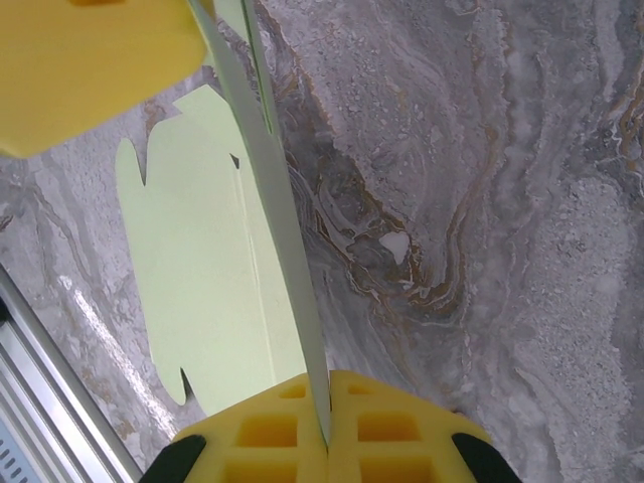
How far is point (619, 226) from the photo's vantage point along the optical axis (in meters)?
0.230

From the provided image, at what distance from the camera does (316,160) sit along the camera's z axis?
276mm

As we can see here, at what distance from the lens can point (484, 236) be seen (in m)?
0.250

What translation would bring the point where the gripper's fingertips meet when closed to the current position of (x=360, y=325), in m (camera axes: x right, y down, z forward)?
(0.025, 0.023, 0.182)

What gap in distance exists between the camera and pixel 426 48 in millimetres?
252

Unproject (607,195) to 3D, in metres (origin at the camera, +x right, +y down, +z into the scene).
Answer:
(0.168, -0.027, 0.230)

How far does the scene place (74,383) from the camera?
1.148ft

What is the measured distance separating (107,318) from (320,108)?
0.250m

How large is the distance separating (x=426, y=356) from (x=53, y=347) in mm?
328

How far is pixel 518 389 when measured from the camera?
250mm

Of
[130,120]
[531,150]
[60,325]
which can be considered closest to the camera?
[531,150]

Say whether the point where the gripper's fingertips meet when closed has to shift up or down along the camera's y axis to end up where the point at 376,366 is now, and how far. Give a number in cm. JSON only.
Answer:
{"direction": "down", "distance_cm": 5.2}

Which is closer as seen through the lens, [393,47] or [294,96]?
[393,47]

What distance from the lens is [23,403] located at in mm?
368

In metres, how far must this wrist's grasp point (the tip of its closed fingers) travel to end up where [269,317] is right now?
0.179

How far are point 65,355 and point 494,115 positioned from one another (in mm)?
397

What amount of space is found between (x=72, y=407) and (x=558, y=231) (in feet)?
1.371

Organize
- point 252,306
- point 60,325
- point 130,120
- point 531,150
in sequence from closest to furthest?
point 531,150
point 252,306
point 130,120
point 60,325

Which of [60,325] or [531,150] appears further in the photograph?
[60,325]

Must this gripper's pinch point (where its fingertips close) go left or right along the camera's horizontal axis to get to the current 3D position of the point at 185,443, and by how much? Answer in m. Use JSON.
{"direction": "left", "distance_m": 0.023}

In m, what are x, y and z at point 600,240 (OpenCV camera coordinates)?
(0.166, -0.001, 0.233)

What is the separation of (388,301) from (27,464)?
381 mm

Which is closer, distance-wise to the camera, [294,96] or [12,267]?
[294,96]

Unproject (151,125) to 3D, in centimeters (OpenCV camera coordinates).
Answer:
(-13.6, -9.2, 30.9)

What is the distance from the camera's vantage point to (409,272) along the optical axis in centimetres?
26.4

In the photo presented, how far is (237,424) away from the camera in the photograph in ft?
0.227
